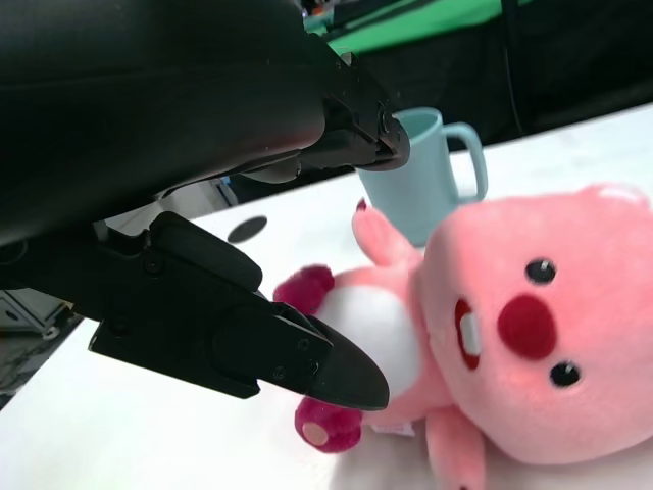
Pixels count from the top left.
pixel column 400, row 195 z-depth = 338mm
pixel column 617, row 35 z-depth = 622mm
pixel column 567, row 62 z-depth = 676mm
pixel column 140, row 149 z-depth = 62mm
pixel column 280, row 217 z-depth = 511mm
